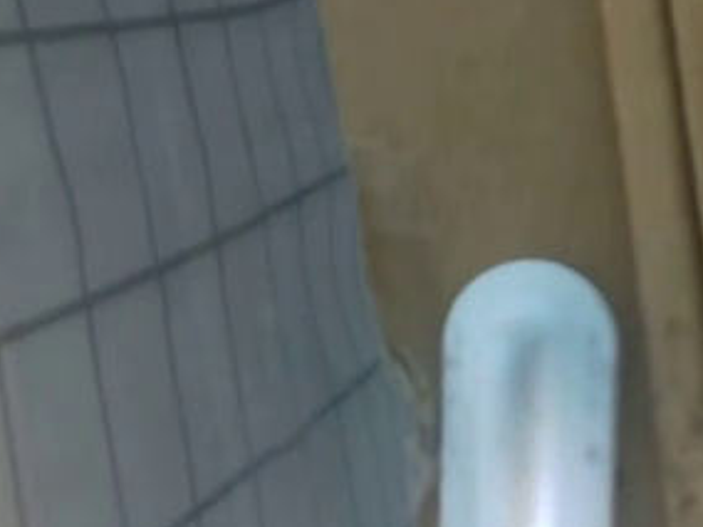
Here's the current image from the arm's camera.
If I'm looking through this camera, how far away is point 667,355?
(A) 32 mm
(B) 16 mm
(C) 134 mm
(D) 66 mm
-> C
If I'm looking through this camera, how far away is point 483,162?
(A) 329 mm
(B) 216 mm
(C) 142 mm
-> C
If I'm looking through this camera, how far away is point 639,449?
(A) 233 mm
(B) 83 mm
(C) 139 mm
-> C
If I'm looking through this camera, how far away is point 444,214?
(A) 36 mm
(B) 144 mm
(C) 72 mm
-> B
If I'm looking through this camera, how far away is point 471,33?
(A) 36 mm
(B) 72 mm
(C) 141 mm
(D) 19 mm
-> C
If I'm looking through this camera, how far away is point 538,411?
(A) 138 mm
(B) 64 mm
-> A
